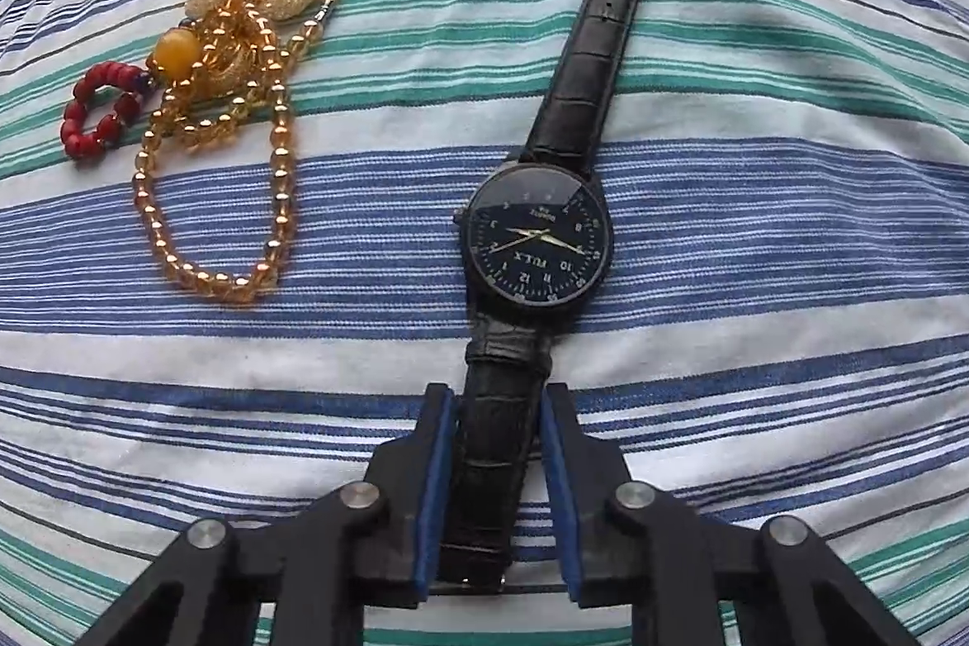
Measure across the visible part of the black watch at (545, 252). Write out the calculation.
Actual span: about 3.5 cm
Edges: (460, 241), (610, 261)
Span in pixels = sqrt((610 - 460)^2 + (261 - 241)^2) = 151 px
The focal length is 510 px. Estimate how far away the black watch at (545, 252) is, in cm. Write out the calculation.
Distance from the camera = focal length * actual span / span in pixels = 510 * 3.5 / 151 = 11.8 cm
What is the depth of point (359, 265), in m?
0.13
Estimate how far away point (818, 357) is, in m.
0.12
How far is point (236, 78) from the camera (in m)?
0.14
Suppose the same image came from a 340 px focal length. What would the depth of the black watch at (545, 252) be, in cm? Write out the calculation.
Distance from the camera = focal length * actual span / span in pixels = 340 * 3.5 / 151 = 7.9 cm
